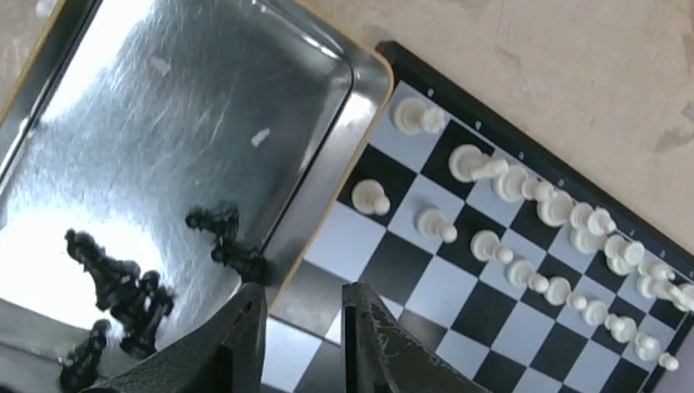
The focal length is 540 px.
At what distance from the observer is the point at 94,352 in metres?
0.243

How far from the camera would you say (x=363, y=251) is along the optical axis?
10.47 inches

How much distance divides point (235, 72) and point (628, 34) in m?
0.224

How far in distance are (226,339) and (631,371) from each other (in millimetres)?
332

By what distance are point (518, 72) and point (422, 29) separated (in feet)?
0.202

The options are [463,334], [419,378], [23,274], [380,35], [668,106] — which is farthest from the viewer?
[668,106]

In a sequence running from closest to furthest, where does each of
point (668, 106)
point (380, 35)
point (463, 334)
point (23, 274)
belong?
point (23, 274), point (380, 35), point (463, 334), point (668, 106)

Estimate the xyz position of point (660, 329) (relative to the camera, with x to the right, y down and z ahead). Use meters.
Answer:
(0.201, 0.085, 0.345)

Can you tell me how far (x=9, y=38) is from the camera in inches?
8.43

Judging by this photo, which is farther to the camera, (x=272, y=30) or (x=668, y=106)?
(x=668, y=106)

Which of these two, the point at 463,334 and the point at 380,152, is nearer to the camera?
the point at 380,152

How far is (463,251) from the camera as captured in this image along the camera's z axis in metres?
0.284

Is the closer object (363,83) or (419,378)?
(419,378)

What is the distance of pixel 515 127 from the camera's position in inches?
11.02

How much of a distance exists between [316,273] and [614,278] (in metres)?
0.185

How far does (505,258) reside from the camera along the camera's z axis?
0.266 metres

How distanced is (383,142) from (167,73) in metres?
0.102

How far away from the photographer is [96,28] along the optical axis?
21.9 cm

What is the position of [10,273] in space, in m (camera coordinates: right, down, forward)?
(-0.146, 0.033, 0.230)

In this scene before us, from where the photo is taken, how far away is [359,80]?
250 millimetres

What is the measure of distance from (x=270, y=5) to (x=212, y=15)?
0.084ft

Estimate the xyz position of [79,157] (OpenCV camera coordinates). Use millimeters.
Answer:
(-115, -17, 229)

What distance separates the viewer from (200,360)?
8.7 cm
